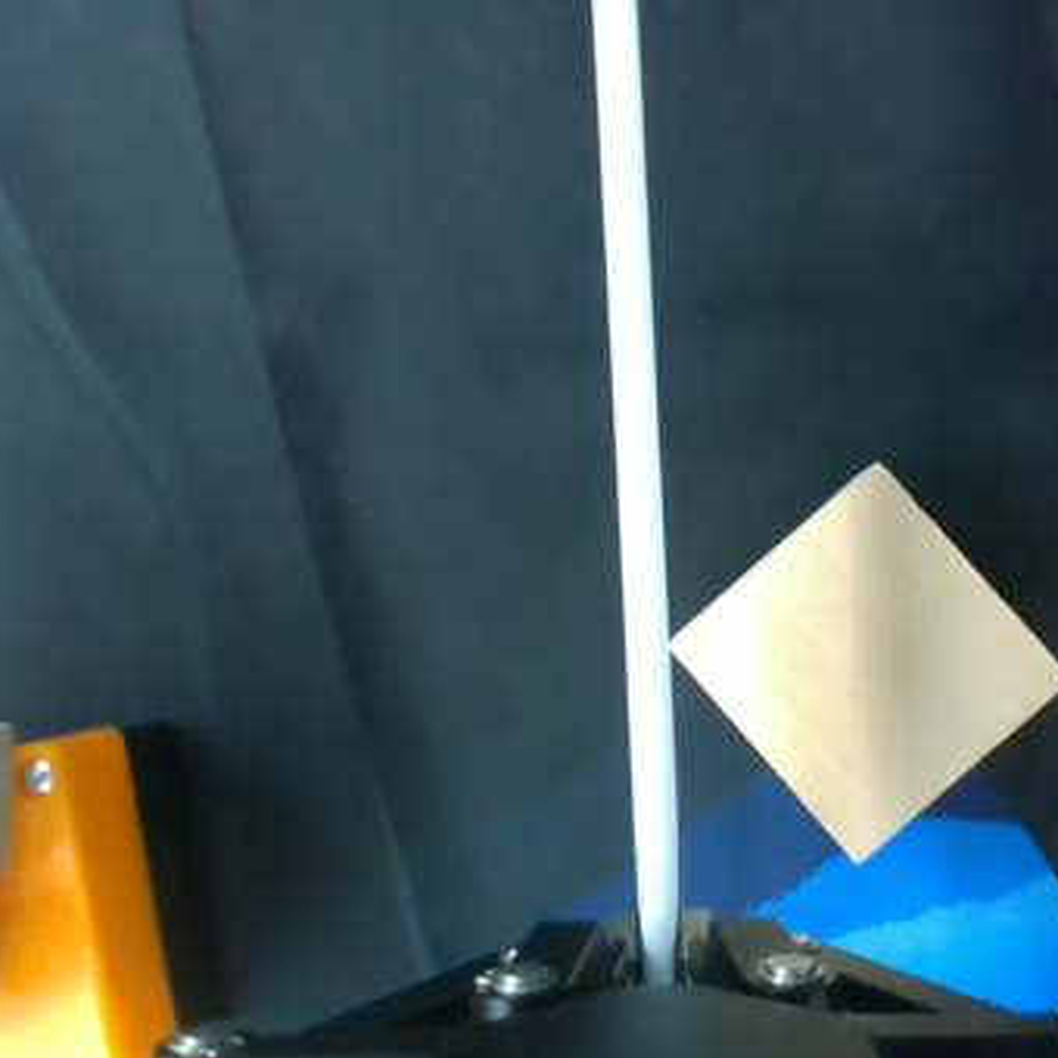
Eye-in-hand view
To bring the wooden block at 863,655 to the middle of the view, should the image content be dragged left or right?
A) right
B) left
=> B
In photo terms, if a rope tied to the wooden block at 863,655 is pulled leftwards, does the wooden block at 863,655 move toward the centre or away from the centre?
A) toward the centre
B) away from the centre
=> A
